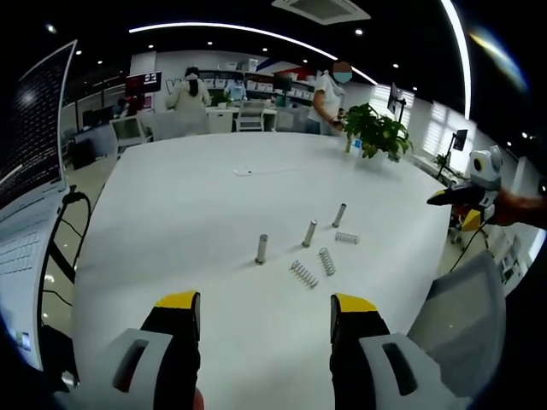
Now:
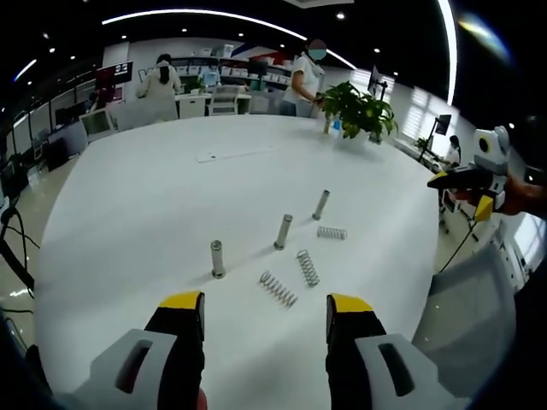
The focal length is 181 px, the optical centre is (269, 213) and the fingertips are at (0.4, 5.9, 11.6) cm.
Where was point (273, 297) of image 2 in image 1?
[300, 280]
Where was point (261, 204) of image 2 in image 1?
[292, 213]
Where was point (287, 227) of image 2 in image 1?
[313, 230]
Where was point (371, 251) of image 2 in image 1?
[378, 254]
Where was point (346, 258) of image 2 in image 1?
[358, 259]
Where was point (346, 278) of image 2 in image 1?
[356, 276]
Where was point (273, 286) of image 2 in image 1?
[300, 272]
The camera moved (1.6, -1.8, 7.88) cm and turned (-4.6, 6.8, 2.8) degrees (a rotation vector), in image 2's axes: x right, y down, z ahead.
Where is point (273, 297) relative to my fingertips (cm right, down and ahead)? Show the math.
In image 1: (300, 280)
Lens distortion: small
With the camera's turn undone = (300, 280) rotated by (4.6, -6.8, -2.8) degrees = (280, 262)
Shift in y = 262 - 297 = -35 px
Pixels from centre = 262 - 213 = 49 px
Depth = (focal length * move down - pixels from centre * move ahead) / shift = (181 * (-1.8) - 49 * 7.88) / (-35) = (-325.8 - 386.12) / (-35) = -711.92 / (-35) = 20.3 cm
Right of the camera: about 0.5 cm
Down from the camera: about 10.3 cm
From the fingertips = (right, down, depth) - fingertips = (0.5, 10.3, 20.3) - (0.4, 5.9, 11.6) = (0.1, 4.4, 8.7) cm
Between the fingers? no
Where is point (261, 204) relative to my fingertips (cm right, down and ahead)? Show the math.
In image 1: (292, 213)
Lens distortion: small
With the camera's turn undone = (292, 213) rotated by (4.6, -6.8, -2.8) degrees = (270, 198)
Shift in x = 270 - 261 = 9 px, too small to triangulate
Estimated depth: about 33.4 cm
Right of the camera: about -1.3 cm
Down from the camera: about -1.6 cm
From the fingertips = (right, down, depth) - fingertips = (-1.3, -1.6, 33.4) - (0.4, 5.9, 11.6) = (-1.7, -7.5, 21.8) cm
Between the fingers? no
